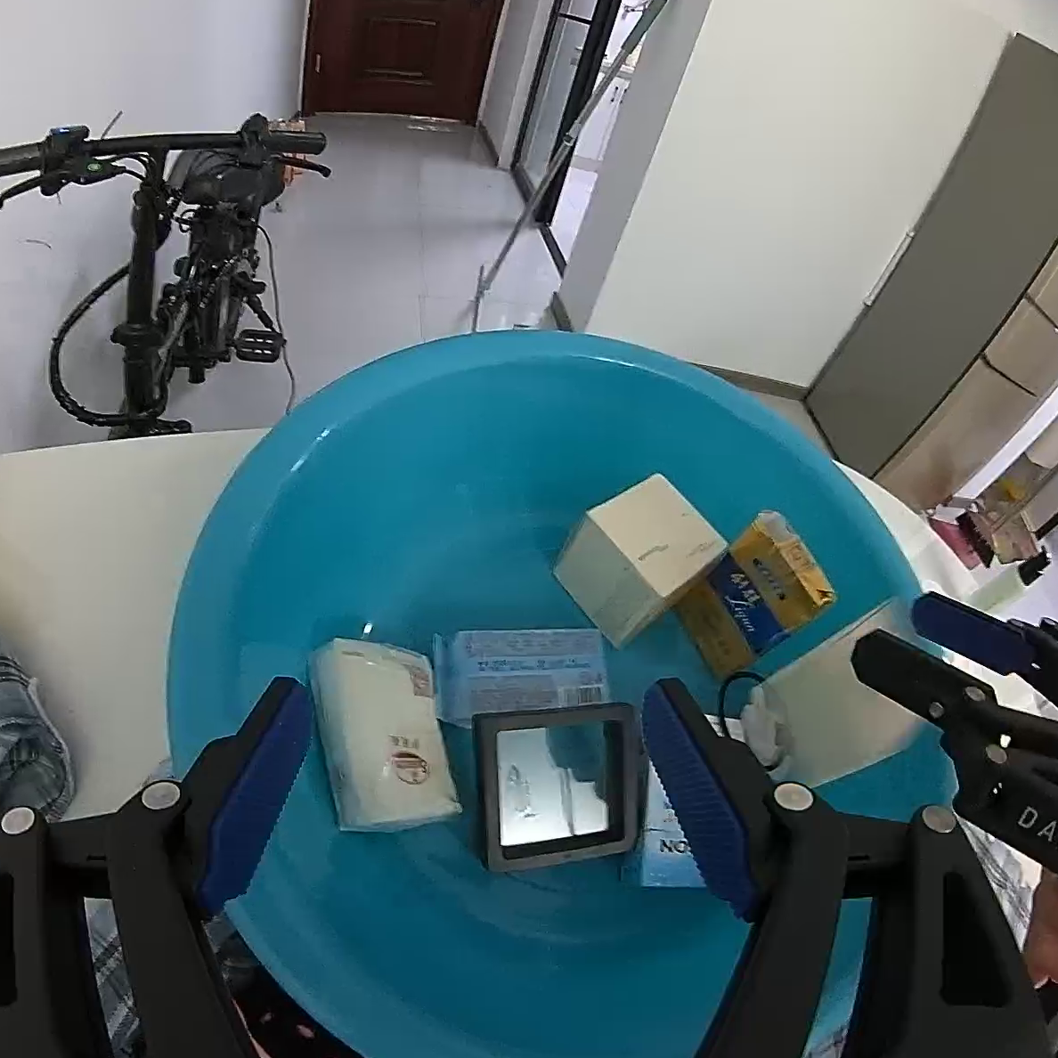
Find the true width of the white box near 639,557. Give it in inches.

3.1 in

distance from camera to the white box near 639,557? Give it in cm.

24.5 cm

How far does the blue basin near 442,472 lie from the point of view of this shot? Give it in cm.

26.2 cm

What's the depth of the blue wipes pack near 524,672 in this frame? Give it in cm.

23.8 cm

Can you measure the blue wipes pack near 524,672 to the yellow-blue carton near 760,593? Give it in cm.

12.3 cm

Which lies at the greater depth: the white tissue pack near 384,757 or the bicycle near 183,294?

the bicycle

